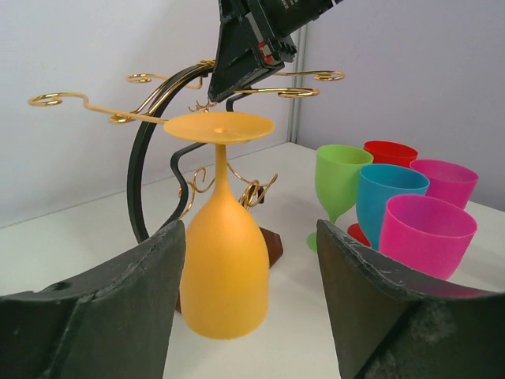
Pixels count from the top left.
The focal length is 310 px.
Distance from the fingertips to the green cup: 31.1 cm.
